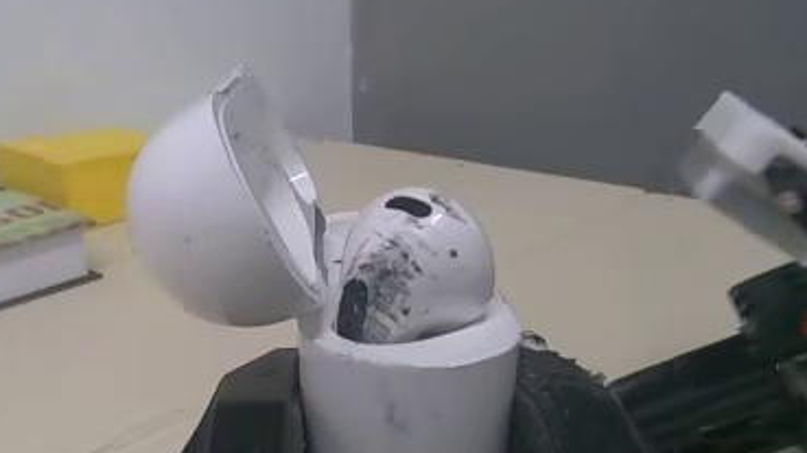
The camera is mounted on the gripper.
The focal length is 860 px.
Let me know whether the case lid at [219, 202] exceeds 3 centimeters in width.
Answer: nope
please estimate depth for the white earbud case at [401, 447]
Give it in centimetres.
Answer: roughly 7.4 centimeters
